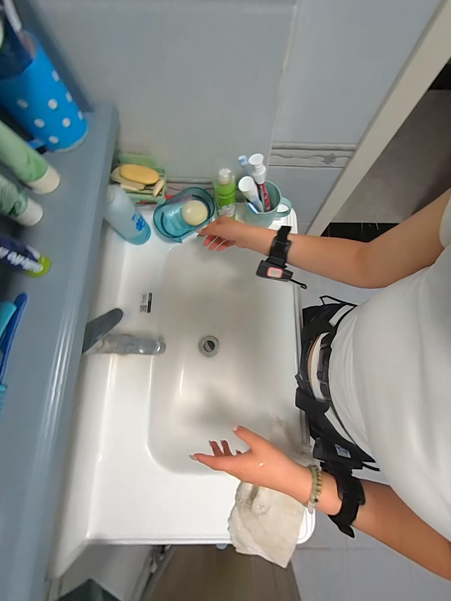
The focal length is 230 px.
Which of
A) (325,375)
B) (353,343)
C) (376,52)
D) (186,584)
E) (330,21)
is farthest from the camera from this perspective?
(186,584)

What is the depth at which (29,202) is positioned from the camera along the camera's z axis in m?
0.334

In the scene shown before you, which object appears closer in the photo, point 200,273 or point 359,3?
point 359,3

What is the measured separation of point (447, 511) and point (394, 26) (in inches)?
31.33

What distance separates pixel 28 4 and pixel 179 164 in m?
0.306

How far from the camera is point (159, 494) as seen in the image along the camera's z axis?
1.637 ft

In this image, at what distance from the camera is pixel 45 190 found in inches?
13.99

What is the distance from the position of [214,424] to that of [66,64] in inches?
29.54

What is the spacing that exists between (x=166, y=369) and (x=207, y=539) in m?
0.365

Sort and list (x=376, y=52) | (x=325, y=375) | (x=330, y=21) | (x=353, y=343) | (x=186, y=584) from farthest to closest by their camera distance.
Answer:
(x=186, y=584)
(x=376, y=52)
(x=330, y=21)
(x=325, y=375)
(x=353, y=343)

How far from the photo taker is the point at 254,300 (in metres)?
0.723

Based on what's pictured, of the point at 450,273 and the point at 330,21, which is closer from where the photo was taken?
the point at 450,273

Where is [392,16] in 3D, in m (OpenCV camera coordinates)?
(0.328, -0.555, 0.418)

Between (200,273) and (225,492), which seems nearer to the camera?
(225,492)

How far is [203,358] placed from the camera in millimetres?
695

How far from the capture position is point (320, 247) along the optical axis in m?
0.393

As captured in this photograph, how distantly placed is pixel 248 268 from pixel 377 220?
57.62 inches

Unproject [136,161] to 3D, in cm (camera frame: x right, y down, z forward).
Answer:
(-20.3, -32.4, 53.3)

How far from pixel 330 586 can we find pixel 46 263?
1.890 m

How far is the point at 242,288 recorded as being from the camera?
71.8 cm

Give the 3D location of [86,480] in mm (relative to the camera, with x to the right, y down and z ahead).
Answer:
(-281, 366, 489)

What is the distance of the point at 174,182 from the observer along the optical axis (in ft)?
1.954

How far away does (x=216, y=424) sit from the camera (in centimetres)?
61.9
